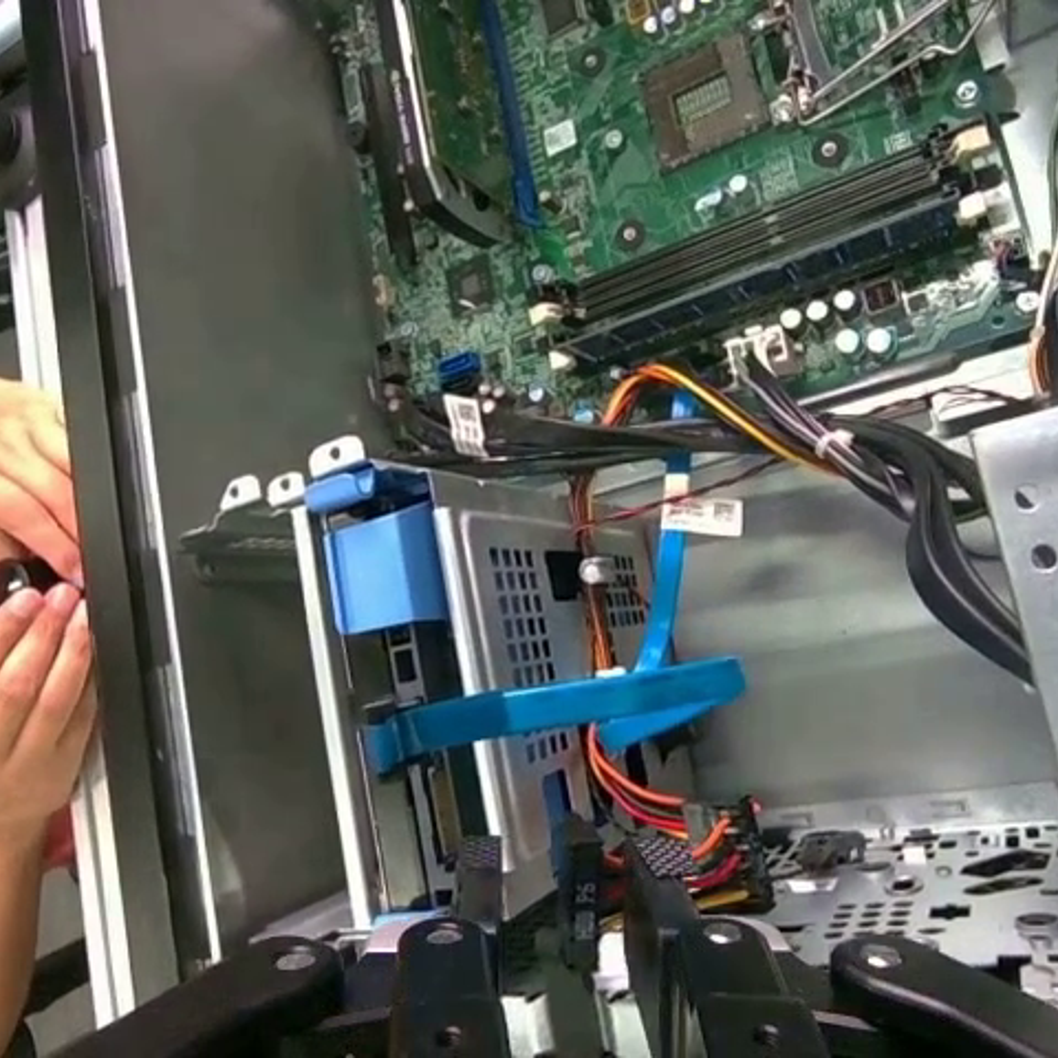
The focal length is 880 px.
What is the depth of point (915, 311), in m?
0.286
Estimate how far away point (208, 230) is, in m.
0.297
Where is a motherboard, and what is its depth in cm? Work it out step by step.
Position in the image: (616, 186)
Edge pixels: (369, 210), (1015, 210)
Size in pixels = 1015 − 369 = 646 px
Physical size ≈ 26.3 cm
Distance = focal length × physical size ÷ size in pixels = 880 × 26.3 ÷ 646 = 35.8 cm
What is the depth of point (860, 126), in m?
0.297
